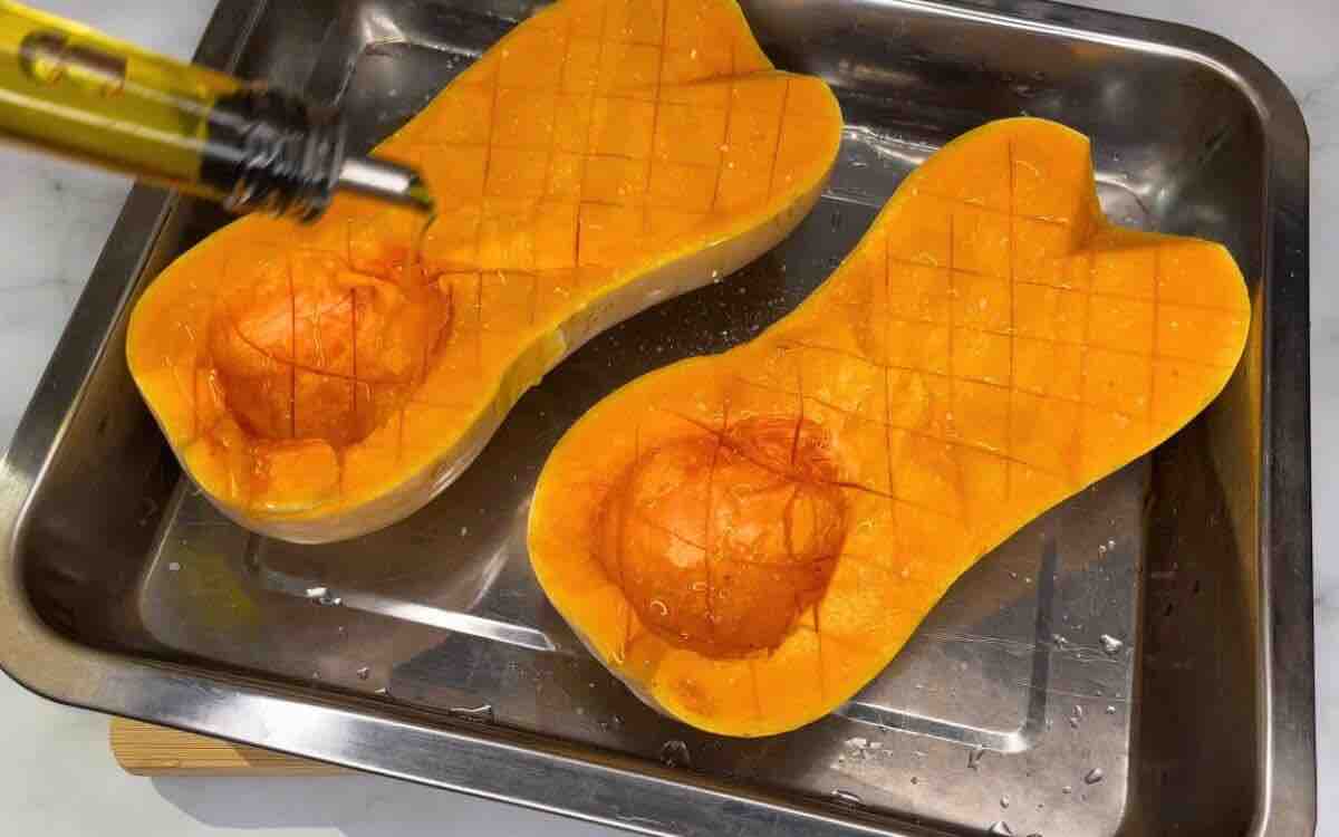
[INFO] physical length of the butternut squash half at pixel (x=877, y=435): 22.1 centimeters
